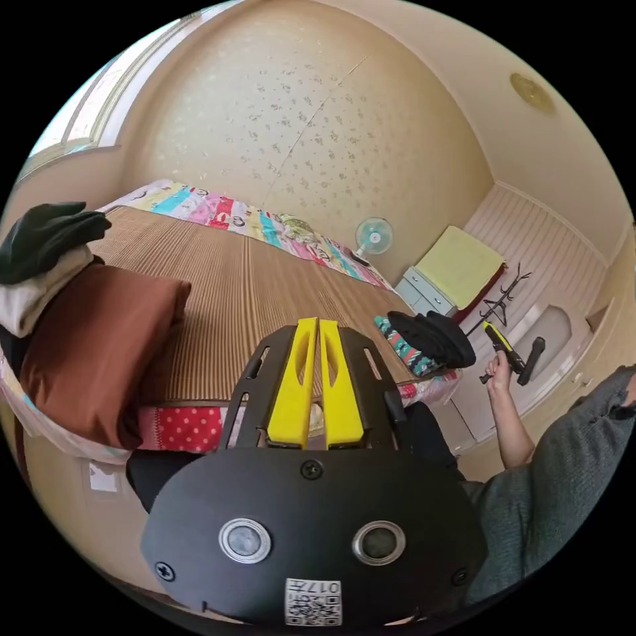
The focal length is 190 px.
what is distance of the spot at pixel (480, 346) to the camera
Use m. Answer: 2.11 m
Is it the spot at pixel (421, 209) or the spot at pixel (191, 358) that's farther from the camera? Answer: The spot at pixel (421, 209)
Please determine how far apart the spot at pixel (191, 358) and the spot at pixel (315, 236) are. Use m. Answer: 1.50 m
